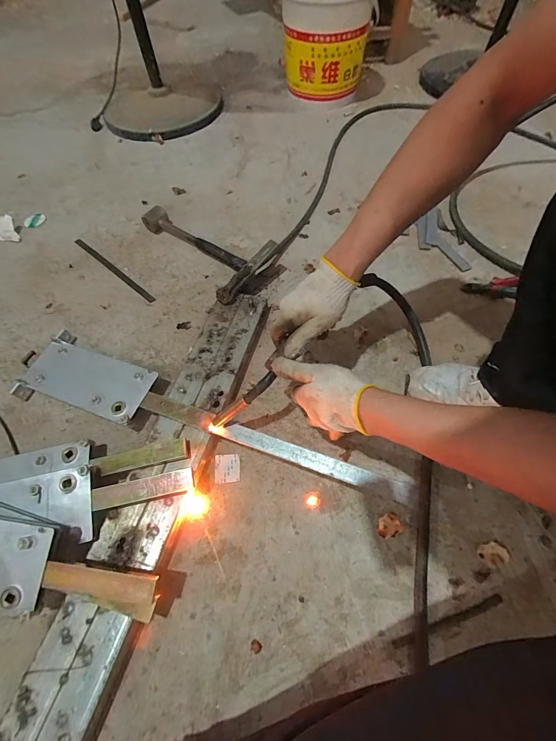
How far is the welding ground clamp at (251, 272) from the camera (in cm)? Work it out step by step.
Edges: (217, 302), (280, 245)
Physical size ≈ 17.6 cm
Apparent size = √((280 − 217)² + (302 − 245)²) = 85 px
Focal length ≈ 330 px
Distance from the camera = focal length × physical size / apparent size = 330 × 17.6 / 85 = 68.3 cm
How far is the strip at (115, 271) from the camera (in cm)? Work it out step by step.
Edges: (76, 239), (154, 302)
Physical size ≈ 23.1 cm
Apparent size = √((154 − 76)² + (302 − 239)²) = 100 px
Distance from the camera = focal length × physical size / apparent size = 330 × 23.1 / 100 = 76.2 cm
